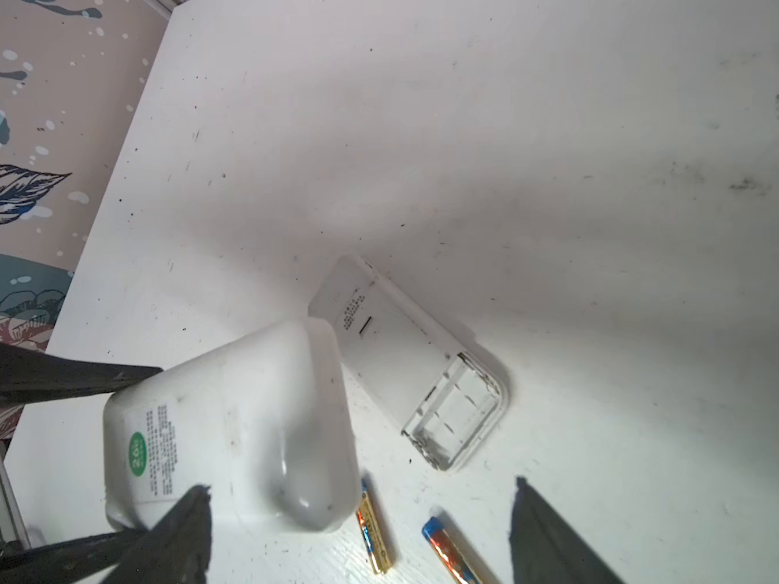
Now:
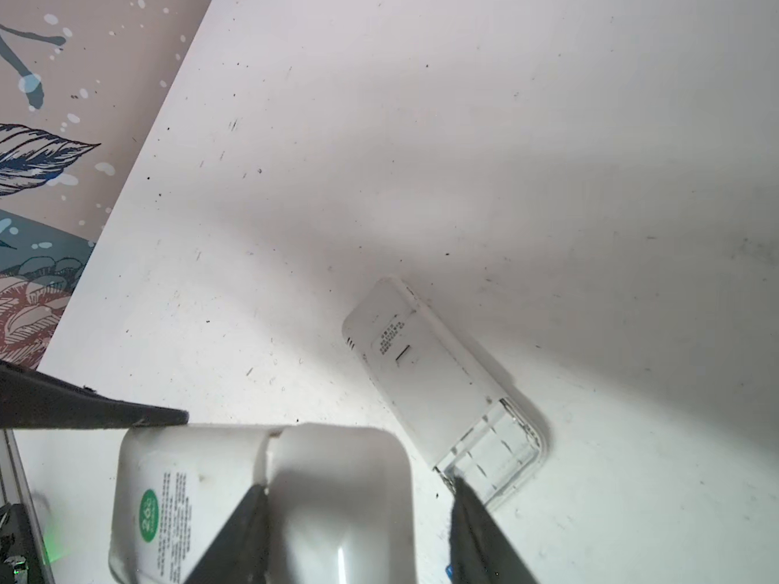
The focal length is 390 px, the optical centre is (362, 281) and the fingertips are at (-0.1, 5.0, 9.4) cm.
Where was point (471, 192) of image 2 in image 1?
[421, 162]
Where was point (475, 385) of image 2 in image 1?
[434, 344]
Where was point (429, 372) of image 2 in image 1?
[391, 339]
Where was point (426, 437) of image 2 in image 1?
[392, 403]
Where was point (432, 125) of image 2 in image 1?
[380, 106]
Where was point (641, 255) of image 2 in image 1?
[580, 195]
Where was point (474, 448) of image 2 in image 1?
[440, 407]
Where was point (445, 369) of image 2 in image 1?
[405, 333]
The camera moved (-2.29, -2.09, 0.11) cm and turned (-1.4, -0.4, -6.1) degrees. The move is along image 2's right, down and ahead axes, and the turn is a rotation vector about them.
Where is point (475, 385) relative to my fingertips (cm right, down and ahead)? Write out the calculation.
Same point in image 1: (434, 344)
Lens distortion: small
Corrected for the turn = (434, 344) rotated by (1.4, 0.4, 6.1) degrees = (430, 342)
Disparity in x = 430 − 475 = -45 px
Pixels from centre = 430 − 362 = 68 px
Depth = (focal length × move right − pixels from centre × move ahead) / disparity = (390 × (-2.29) − 68 × 0.11) / (-45) = (-893.1 − 7.48) / (-45) = -900.58 / (-45) = 20.0 cm
Right of the camera ≈ 5.8 cm
Down from the camera ≈ 5.0 cm
From the fingertips = (right, down, depth) − fingertips = (5.8, 5.0, 20.0) − (-0.1, 5.0, 9.4) = (5.9, 0.0, 10.6) cm
Would closing now pinch that exact spot? no
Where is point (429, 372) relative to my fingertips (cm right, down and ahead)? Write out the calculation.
Same point in image 1: (391, 339)
Lens distortion: small
Corrected for the turn = (391, 339) rotated by (1.4, 0.4, 6.1) degrees = (388, 332)
Disparity in x = 388 − 429 = -41 px
Pixels from centre = 388 − 362 = 26 px
Depth = (focal length × move right − pixels from centre × move ahead) / disparity = (390 × (-2.29) − 26 × 0.11) / (-41) = (-893.1 − 2.86) / (-41) = -895.96 / (-41) = 21.9 cm
Right of the camera ≈ 3.8 cm
Down from the camera ≈ 4.8 cm
From the fingertips = (right, down, depth) − fingertips = (3.8, 4.8, 21.9) − (-0.1, 5.0, 9.4) = (3.9, -0.2, 12.5) cm
Would closing now pinch that exact spot? no
